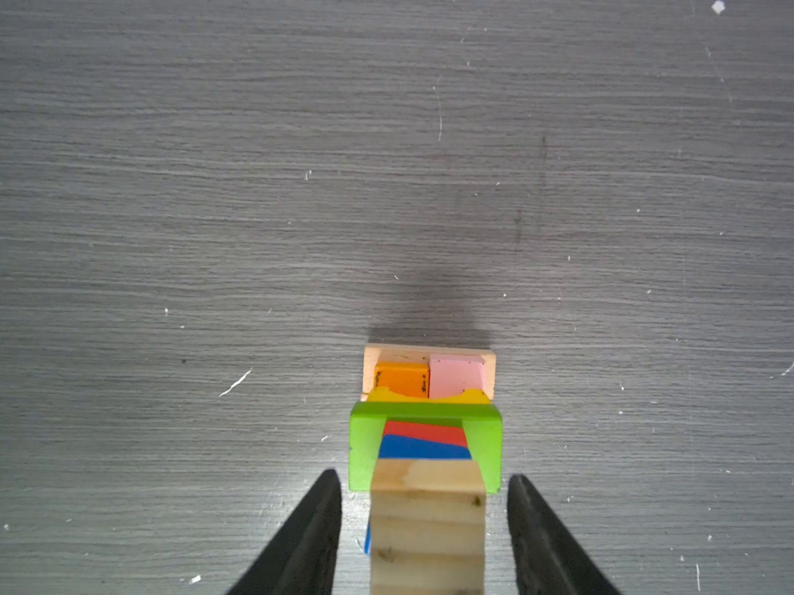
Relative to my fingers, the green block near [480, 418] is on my right.
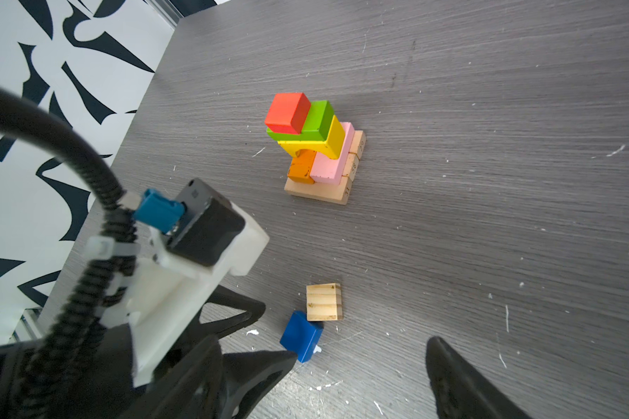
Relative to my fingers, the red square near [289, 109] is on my left.
